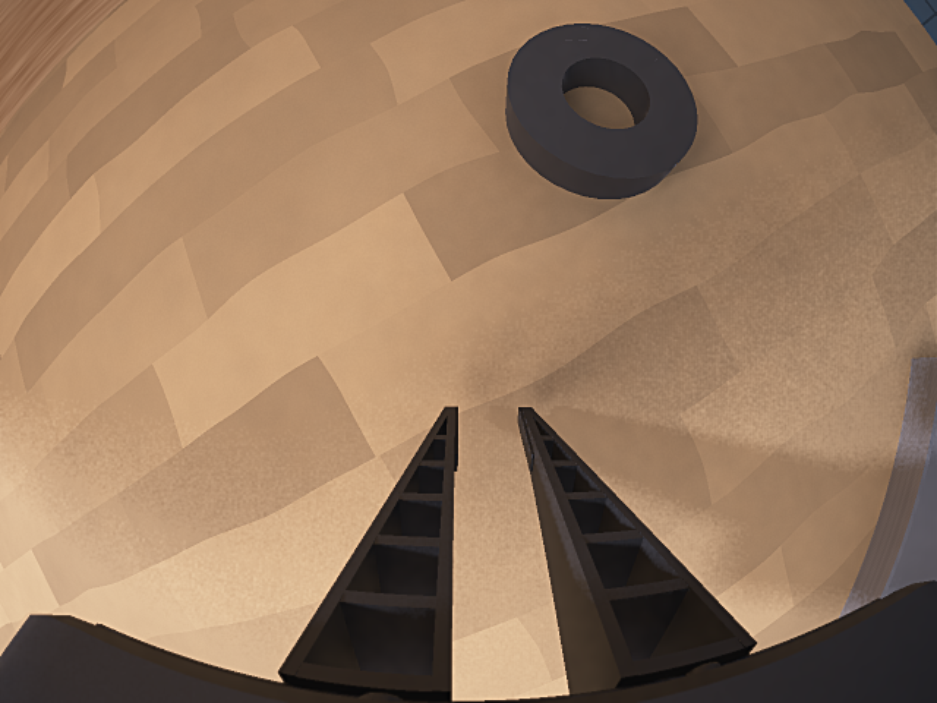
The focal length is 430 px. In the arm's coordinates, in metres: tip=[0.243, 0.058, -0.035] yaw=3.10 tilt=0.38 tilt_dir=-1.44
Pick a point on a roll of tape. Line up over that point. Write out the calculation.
Roll of tape: pixel (583, 144)
Going straight down, the gripper lands at: (488, 411)
Gap right in the image: about 0.029 m
Gap up in the image: about 0.086 m
Image right, in the arm's axes = (cos(yaw), sin(yaw)) = (cos(3.10), sin(3.10)) = (-0.999, 0.042)
Image up, in the arm's axes = (-sin(yaw), cos(yaw)) = (-0.042, -0.999)
Move = gap right * image right + gap up * image up = 0.029 * (-0.999, 0.042) + 0.086 * (-0.042, -0.999) = (-0.033, -0.085) m
New position = tip + move = (0.243, 0.058) + (-0.033, -0.085) = (0.210, -0.027) m
Distance to move = sqrt((-0.033)^2 + (-0.085)^2) = 0.091 m
Already lined up (within 0.02 m)? 0.091 >= 0.02, so no
